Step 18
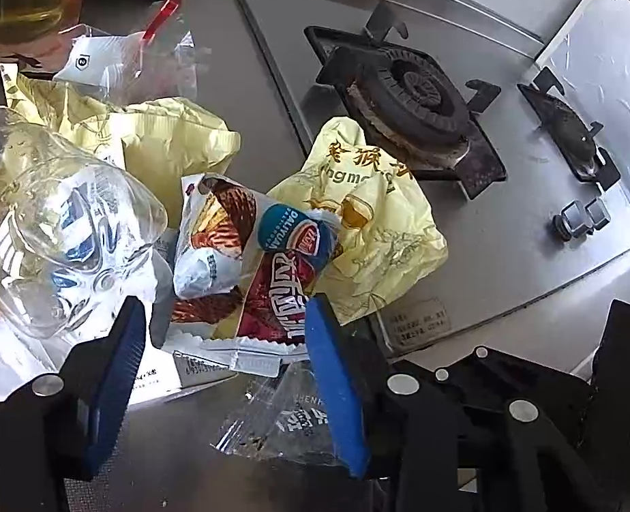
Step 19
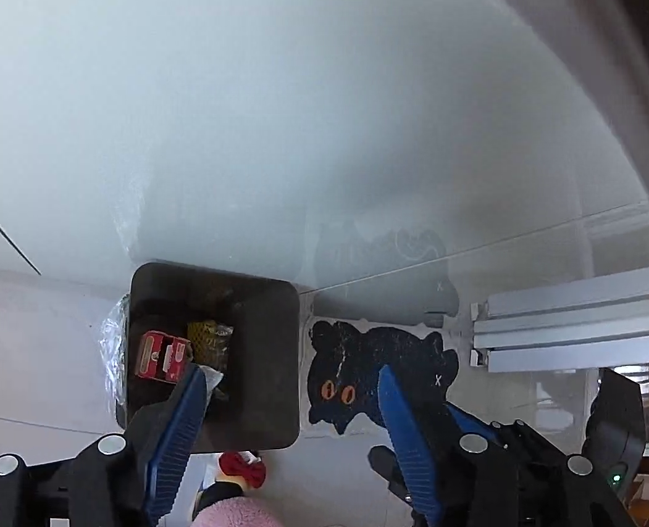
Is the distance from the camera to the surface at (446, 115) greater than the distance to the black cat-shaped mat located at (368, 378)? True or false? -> False
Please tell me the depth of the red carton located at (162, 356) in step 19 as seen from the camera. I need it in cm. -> 43.5
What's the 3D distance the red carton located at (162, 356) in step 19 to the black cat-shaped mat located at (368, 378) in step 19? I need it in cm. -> 59.7
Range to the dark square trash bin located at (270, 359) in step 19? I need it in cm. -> 46.6
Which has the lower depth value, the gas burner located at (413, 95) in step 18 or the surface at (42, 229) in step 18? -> surface at (42, 229) in step 18
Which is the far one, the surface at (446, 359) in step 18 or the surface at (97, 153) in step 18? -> surface at (446, 359) in step 18
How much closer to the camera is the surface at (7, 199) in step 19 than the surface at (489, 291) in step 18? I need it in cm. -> 11.1
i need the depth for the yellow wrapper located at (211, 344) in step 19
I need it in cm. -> 52.7
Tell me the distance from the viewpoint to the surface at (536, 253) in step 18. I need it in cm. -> 38.0
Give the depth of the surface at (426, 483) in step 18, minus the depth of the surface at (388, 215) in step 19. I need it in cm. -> -17.4
